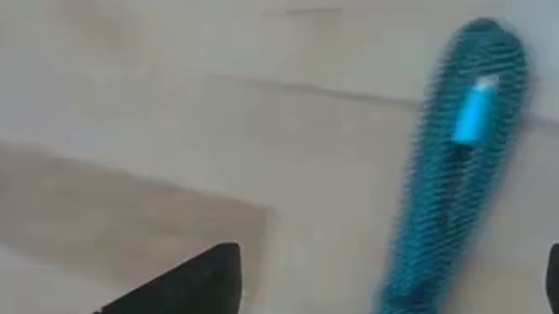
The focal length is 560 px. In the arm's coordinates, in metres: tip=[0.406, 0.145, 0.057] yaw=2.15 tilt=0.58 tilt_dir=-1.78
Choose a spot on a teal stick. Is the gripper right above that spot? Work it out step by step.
Teal stick: at (431, 223)
Spot straight below the gripper: (472, 237)
Offset right in the image ≈ -0.012 m
Offset up in the image ≈ 0.004 m
Image right, in the arm's axes = (cos(yaw), sin(yaw)) = (cos(2.15), sin(2.15)) = (-0.547, 0.837)
Image up, in the arm's axes = (-sin(yaw), cos(yaw)) = (-0.837, -0.547)
Move = offset right * image right + offset up * image up = -0.012 * (-0.547, 0.837) + 0.004 * (-0.837, -0.547) = (0.003, -0.012) m
New position = tip + move = (0.406, 0.145) + (0.003, -0.012) = (0.409, 0.133) m
Distance to move = sqrt(0.003^2 + (-0.012)^2) = 0.012 m
Lined up (within 0.02 m)? 0.012 < 0.02, so yes
